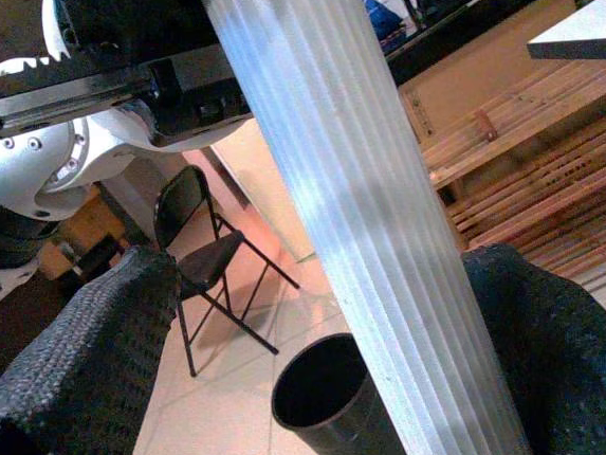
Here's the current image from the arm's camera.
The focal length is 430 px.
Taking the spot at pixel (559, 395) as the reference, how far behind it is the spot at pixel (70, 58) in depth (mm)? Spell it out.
Thirty-one millimetres
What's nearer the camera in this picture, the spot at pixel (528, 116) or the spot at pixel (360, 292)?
The spot at pixel (360, 292)
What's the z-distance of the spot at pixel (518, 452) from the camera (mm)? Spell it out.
Seventy-two millimetres
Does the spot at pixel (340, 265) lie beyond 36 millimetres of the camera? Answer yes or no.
Yes
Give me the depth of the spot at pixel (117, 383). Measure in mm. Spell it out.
Sixty-seven millimetres
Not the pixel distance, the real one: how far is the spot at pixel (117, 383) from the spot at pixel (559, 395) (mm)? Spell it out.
Sixty-eight millimetres
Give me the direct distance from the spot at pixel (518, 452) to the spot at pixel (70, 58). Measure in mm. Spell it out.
One hundred twenty millimetres
